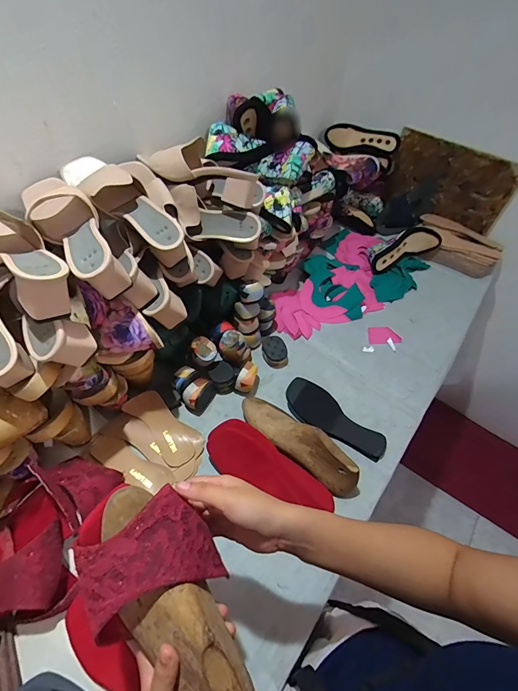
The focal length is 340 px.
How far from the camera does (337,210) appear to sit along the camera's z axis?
1.14 meters

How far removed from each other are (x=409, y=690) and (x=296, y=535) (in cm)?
15.6

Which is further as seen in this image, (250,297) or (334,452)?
(250,297)

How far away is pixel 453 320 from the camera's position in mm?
964

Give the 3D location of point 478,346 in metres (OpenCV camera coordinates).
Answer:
(0.853, 0.005, 1.339)

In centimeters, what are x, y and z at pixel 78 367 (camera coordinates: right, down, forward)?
(-25.0, 3.1, 47.8)

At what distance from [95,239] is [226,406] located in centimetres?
37.9

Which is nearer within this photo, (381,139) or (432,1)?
(432,1)

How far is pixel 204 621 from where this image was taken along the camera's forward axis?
278mm

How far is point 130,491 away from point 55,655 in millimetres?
307

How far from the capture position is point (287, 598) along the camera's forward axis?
492 millimetres

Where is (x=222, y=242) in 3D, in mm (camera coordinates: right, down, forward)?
(-72, -202, 679)

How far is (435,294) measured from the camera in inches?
40.09

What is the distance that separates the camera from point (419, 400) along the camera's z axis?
72.6cm

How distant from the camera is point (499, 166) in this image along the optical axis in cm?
103.0

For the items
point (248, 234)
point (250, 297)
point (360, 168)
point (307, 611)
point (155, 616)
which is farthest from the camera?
point (360, 168)

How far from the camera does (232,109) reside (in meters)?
0.75

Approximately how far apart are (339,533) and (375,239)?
3.211ft

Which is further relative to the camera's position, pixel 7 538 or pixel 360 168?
pixel 360 168

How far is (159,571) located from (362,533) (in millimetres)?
199

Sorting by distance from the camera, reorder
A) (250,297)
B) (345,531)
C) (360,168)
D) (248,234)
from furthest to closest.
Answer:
(360,168)
(250,297)
(248,234)
(345,531)

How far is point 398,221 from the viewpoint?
3.865ft

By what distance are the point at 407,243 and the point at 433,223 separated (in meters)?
0.18
